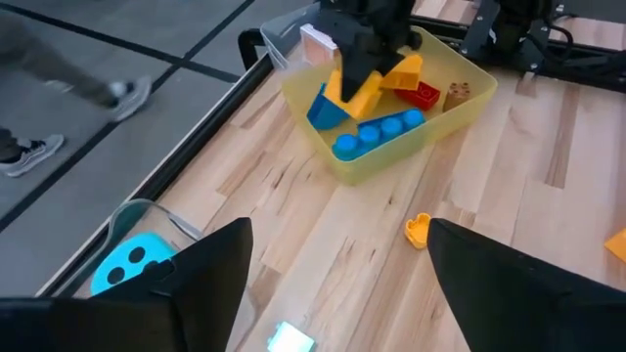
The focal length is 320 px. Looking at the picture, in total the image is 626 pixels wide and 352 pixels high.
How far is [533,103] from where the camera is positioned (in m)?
0.486

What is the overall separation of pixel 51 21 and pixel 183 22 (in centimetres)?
123.2

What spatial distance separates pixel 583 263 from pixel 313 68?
421 mm

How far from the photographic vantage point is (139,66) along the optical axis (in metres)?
2.072

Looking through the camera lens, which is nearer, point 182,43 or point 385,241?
point 385,241

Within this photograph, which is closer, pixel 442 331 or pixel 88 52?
pixel 442 331

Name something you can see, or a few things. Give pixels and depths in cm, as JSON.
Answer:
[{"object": "bin", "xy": [391, 158], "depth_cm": 43.2}]

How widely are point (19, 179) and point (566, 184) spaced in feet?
7.299

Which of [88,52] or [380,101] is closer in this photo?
[380,101]

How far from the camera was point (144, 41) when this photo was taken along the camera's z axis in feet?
7.300

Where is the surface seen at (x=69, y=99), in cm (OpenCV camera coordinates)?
(-152.5, -49.6, 195.0)

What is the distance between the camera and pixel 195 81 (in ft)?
6.275

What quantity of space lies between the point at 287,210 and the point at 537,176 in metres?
0.335

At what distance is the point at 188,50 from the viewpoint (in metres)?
2.108

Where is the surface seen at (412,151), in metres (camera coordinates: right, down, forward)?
(0.137, -0.039, 0.445)

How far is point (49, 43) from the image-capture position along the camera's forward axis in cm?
233.7

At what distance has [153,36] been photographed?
2254mm

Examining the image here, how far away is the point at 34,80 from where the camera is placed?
210.9 cm
